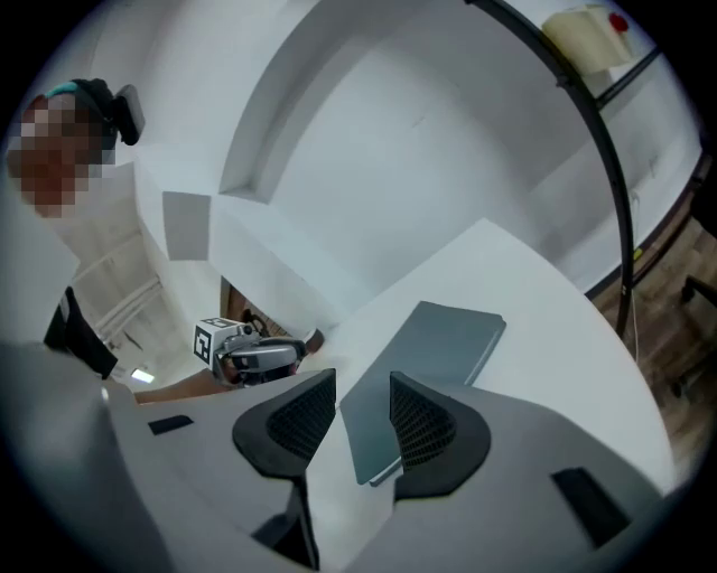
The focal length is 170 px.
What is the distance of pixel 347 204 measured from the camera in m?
0.564

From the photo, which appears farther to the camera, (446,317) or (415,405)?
(446,317)

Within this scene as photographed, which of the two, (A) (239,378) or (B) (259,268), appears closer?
(A) (239,378)

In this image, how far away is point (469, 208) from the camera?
1.492 ft

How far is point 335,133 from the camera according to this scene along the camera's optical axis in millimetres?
434

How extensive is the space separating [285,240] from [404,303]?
50.9 centimetres

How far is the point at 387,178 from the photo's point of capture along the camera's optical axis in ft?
1.580

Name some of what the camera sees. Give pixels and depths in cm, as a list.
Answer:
- notebook (431, 359): 17.9 cm

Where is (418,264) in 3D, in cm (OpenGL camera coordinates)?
(22.2, 8.8, -61.6)

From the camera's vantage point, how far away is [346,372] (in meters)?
0.339

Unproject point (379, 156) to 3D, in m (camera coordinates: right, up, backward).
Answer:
(0.061, 0.411, -0.447)

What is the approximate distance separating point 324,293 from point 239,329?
1.174 feet

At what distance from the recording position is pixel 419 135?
38.1cm

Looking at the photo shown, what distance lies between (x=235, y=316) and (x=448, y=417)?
5.702ft

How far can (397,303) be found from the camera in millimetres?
382

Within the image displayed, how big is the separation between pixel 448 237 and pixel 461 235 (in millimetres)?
199

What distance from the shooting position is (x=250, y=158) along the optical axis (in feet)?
1.636

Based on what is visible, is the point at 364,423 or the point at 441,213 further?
the point at 441,213
